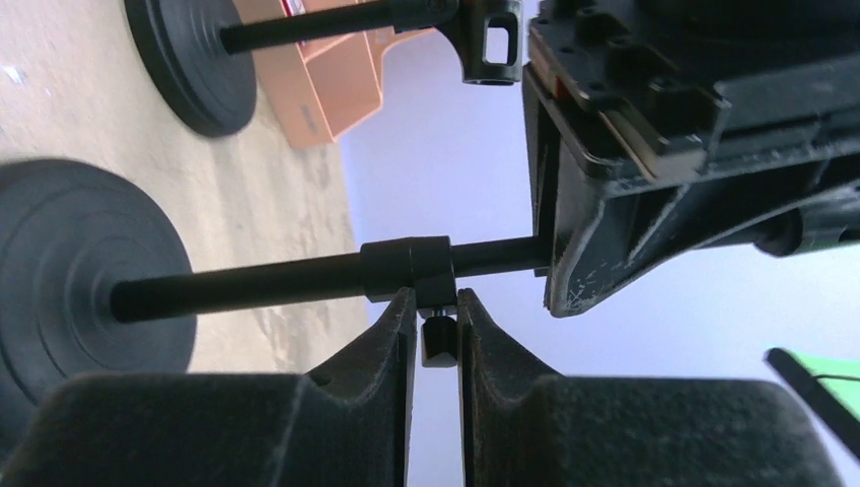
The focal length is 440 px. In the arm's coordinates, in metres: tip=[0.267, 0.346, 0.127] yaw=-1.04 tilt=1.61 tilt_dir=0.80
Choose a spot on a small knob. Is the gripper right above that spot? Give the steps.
Small knob: at (438, 343)
Where the gripper would land: (433, 295)
Error right in the image ~ 0.006 m
Error up in the image ~ -0.016 m
Image right, in the arm's axes = (cos(yaw), sin(yaw)) = (cos(-1.04), sin(-1.04)) = (0.506, -0.862)
Image up, in the arm's axes = (-sin(yaw), cos(yaw)) = (0.862, 0.506)
Move = error right * image right + error up * image up = 0.006 * (0.506, -0.862) + (-0.016) * (0.862, 0.506) = (-0.011, -0.013) m
New position = tip + move = (0.267, 0.346) + (-0.011, -0.013) = (0.256, 0.333) m
Distance to move = sqrt((-0.011)**2 + (-0.013)**2) = 0.017 m
Lined up (within 0.02 m)? 0.017 < 0.02, so yes
